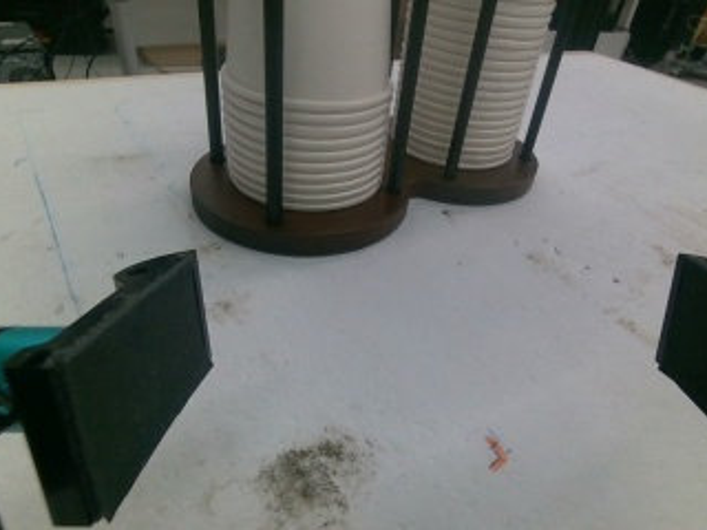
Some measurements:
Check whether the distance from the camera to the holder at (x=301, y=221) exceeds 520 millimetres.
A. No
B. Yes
A
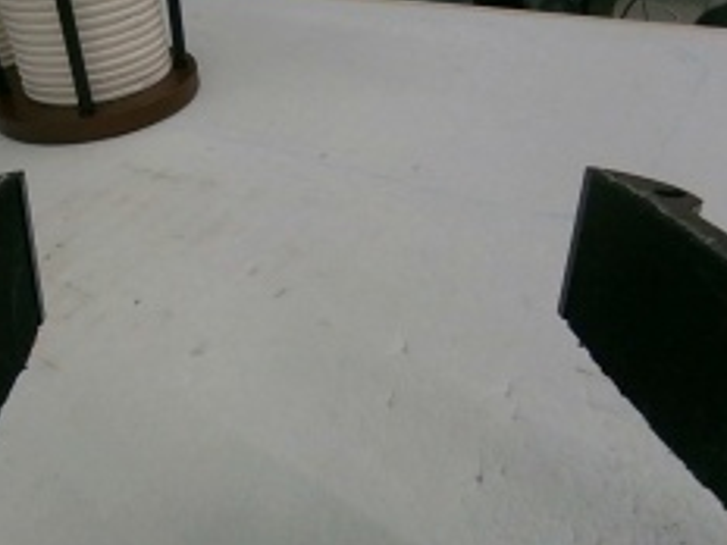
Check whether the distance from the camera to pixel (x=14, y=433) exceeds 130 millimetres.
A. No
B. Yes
B
